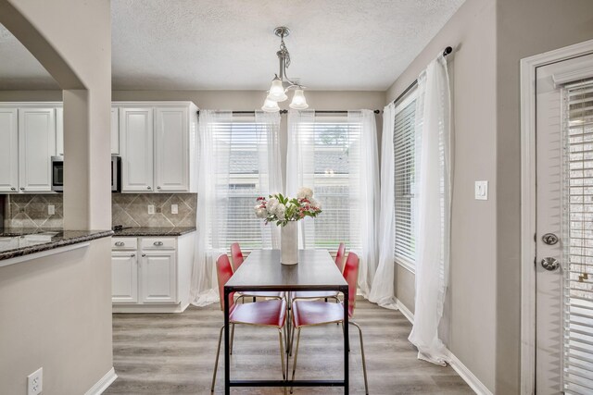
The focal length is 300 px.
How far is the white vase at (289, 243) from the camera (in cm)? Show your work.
Edge pixels: (288, 221), (289, 265)
True size ≈ 34.8 cm
Size in pixels = √((289 - 288)² + (265 - 221)²) = 44 px
Distance = focal length × true size / size in pixels = 300 × 34.8 / 44 = 237.3 cm
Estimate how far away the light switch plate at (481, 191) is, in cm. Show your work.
Edge pixels: (481, 180), (481, 200)
True size ≈ 12.9 cm
Size in pixels = 200 - 180 = 20 px
Distance = focal length × true size / size in pixels = 300 × 12.9 / 20 = 193.5 cm
